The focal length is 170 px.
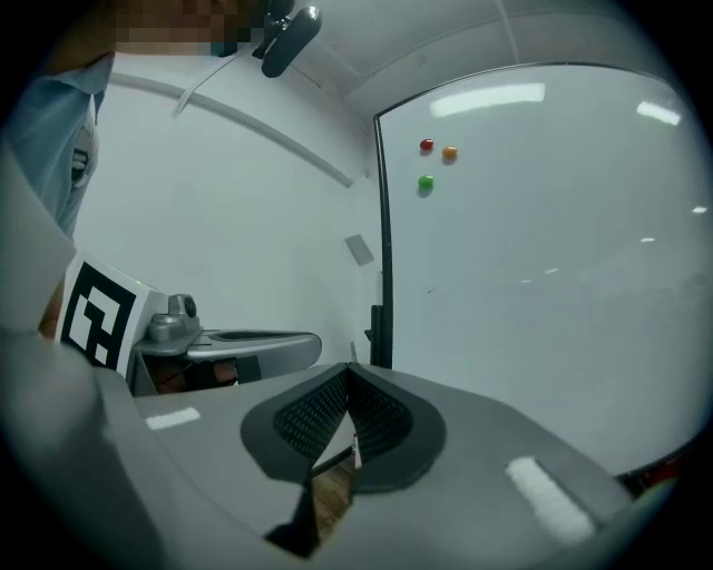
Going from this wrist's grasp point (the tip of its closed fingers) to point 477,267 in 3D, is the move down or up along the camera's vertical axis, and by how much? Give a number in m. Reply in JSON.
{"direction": "up", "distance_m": 0.075}

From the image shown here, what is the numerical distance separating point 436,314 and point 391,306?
0.08 m

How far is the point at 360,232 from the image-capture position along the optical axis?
106.7 centimetres

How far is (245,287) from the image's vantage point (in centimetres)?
65.5

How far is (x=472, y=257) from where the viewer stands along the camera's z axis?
217 millimetres

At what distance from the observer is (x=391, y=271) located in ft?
0.98

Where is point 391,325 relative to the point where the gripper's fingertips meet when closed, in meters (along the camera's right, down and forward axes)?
(0.069, 0.021, 0.176)

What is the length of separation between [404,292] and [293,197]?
0.90m

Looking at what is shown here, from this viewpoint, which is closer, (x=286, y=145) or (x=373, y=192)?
(x=286, y=145)

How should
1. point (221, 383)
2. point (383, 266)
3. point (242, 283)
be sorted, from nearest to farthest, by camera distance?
point (221, 383), point (383, 266), point (242, 283)

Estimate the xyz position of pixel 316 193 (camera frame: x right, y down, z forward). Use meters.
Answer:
(-0.252, -0.586, 1.009)

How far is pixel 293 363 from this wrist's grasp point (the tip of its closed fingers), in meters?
0.04

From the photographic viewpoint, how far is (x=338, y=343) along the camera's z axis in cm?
99.1

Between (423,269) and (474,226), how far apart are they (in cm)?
10.5

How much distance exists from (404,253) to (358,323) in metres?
0.92

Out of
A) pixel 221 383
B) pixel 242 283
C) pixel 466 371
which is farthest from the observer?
pixel 242 283

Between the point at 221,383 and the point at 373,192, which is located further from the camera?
the point at 373,192

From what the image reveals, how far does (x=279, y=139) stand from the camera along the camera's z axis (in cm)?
80.6

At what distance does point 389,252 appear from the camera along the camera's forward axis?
1.006ft

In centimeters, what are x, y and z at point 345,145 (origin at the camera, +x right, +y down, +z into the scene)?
(-8.1, -116.1, 118.7)

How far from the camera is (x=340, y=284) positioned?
106.7cm

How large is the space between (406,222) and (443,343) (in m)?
0.22

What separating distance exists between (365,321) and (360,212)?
756 millimetres

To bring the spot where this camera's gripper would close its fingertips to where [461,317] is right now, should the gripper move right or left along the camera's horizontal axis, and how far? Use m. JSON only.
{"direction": "right", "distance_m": 0.161}

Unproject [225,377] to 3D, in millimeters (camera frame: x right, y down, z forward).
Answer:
(-85, 63, 86)

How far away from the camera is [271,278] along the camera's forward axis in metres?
0.75
